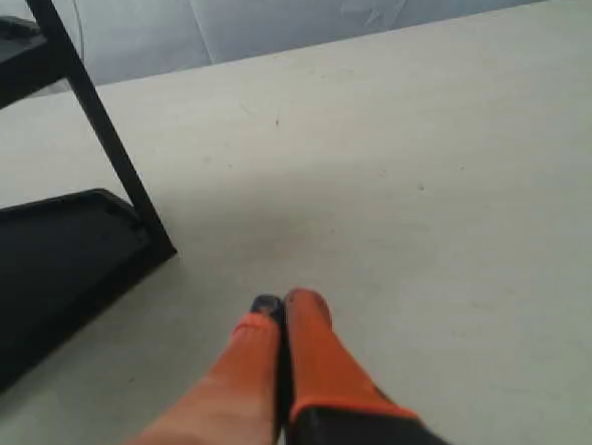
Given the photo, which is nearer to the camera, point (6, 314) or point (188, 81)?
point (6, 314)

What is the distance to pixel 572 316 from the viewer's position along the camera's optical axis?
27.8 centimetres

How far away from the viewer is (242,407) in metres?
0.07

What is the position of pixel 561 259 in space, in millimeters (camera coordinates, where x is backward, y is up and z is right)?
(-307, -22, 161)

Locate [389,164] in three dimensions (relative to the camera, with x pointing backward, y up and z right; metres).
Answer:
(-0.415, 0.049, 0.079)

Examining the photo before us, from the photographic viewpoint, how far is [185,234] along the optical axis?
0.40 metres

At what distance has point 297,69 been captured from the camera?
1.945ft

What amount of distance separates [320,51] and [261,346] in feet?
1.91

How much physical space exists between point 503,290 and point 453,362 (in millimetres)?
58

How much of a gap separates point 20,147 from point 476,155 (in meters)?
0.53

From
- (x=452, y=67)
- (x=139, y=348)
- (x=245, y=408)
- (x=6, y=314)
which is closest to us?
(x=245, y=408)

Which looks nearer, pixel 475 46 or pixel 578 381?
pixel 578 381

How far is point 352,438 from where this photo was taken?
2.56 inches

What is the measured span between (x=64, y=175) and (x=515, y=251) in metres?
0.45

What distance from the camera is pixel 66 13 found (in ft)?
2.36

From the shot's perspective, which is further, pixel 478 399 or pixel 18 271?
pixel 18 271

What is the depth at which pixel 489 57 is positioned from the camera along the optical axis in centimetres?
51.4

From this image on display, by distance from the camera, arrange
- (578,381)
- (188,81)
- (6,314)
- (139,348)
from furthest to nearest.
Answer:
(188,81) > (6,314) > (139,348) > (578,381)

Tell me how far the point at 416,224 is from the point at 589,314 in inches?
4.62

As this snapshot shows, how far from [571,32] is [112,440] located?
0.56 meters

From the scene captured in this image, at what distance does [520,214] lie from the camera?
1.121 feet

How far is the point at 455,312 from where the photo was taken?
0.964 feet

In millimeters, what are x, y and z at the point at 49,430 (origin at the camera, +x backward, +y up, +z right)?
(-290, -119, -141)
